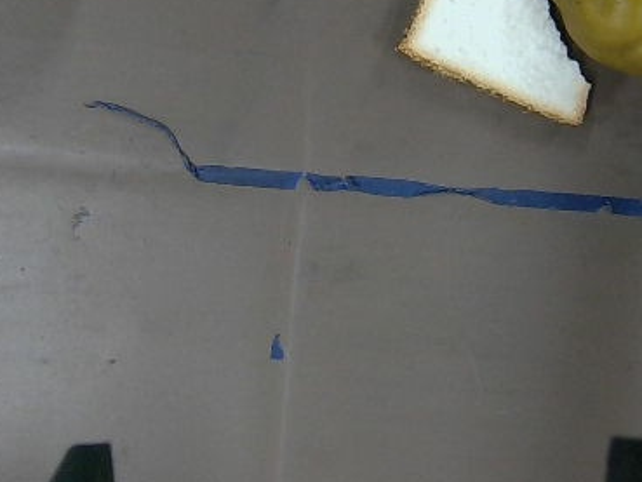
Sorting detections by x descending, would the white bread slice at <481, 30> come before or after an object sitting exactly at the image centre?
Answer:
before
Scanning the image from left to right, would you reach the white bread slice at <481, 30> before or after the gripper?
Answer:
after
